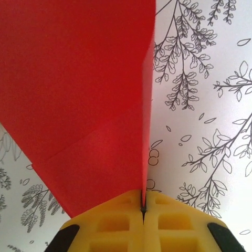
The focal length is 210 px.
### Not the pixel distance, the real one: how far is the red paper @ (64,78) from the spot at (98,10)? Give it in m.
around 0.033 m

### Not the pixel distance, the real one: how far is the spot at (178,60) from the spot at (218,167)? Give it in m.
around 0.055 m

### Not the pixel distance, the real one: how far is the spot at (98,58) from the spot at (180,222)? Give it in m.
around 0.074 m

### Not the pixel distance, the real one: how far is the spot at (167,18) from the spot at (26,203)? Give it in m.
around 0.132 m

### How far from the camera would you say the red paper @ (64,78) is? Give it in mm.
around 97 mm

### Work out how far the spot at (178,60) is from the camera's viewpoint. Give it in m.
around 0.095 m

